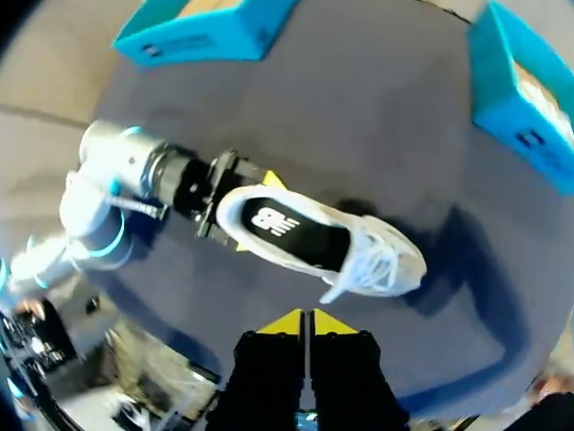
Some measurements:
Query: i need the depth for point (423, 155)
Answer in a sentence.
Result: The distance from the camera to point (423, 155) is 30.1 centimetres.
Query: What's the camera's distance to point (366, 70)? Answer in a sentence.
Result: Point (366, 70) has a depth from the camera of 31.4 centimetres.
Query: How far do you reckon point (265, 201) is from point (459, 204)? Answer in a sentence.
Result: Between point (265, 201) and point (459, 204), the distance is 31.4 centimetres.
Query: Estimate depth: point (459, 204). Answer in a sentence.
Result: Along the camera's viewing axis, point (459, 204) is 28.9 centimetres out.
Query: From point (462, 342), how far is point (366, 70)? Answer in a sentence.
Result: The estimated distance from point (366, 70) to point (462, 342) is 54.6 centimetres.
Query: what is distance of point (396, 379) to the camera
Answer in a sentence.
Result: Looking through the camera, point (396, 379) is about 30.9 centimetres away.
